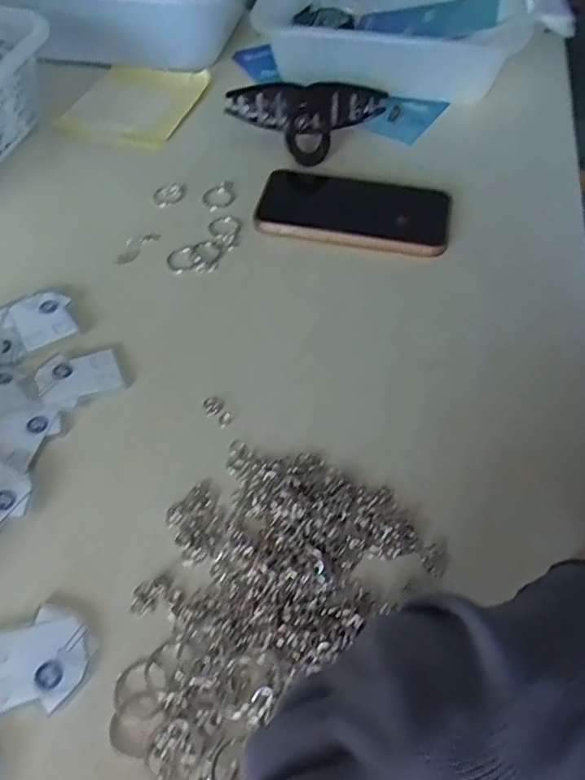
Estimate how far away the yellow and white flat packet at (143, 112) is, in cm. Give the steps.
Opposite edges: (57, 126), (210, 75)
Physical span ≈ 15.9 cm
Span in the image = √((210 − 57)² + (126 − 75)²) = 161 px
Focal length ≈ 600 px
Distance = focal length × physical span / span in the image = 600 × 15.9 / 161 = 59.3 cm
